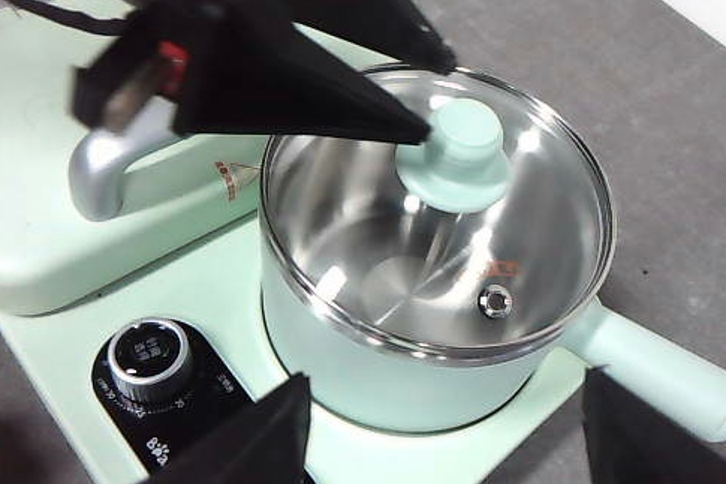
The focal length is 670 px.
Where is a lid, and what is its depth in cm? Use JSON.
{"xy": [452, 249], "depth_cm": 32.2}
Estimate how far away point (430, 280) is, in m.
0.317
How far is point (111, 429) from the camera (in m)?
0.295
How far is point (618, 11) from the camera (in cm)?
66.9
